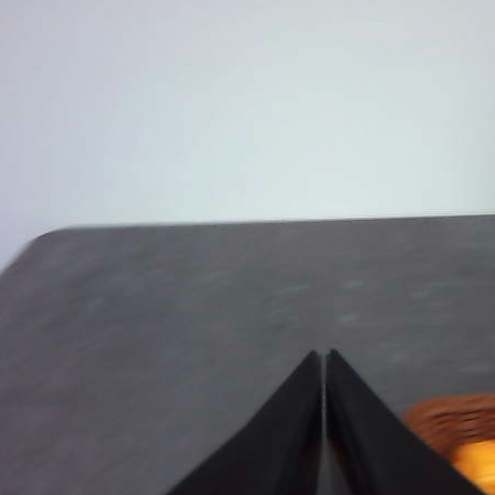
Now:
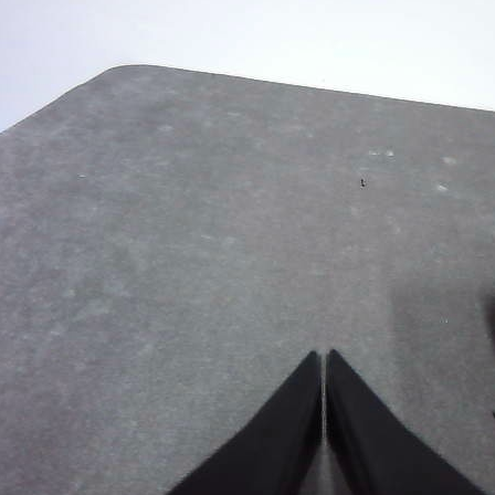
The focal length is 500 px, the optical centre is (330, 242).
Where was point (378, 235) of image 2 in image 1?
hidden
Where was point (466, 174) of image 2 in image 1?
[367, 297]
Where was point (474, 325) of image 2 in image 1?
hidden
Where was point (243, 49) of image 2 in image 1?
[157, 202]
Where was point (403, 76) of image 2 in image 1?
[305, 203]
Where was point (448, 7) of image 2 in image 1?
[331, 144]
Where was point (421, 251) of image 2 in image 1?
hidden
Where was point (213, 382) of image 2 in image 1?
out of view
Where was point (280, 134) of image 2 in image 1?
[200, 287]
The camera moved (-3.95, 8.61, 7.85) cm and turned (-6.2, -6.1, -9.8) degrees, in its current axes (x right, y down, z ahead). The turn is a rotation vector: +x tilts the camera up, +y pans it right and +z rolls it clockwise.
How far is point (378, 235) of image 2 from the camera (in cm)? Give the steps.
In image 1: hidden, so can't triangulate
Depth by eye ≈ 40.6 cm
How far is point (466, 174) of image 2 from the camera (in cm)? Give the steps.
In image 1: (367, 297)
Lens distortion: small
Without the rotation = (367, 297) rotated by (6.2, 6.1, 9.8) degrees = (415, 253)
Disparity in y = 253 − 174 = 79 px
Pixels from centre = 253 − 242 = 11 px
Depth = (focal length × move down − pixels from centre × move ahead) ÷ disparity = (500 × 8.61 − 11 × 7.85) ÷ 79 = (4305 − 86.35) ÷ 79 = 4218.65 ÷ 79 = 53.4 cm
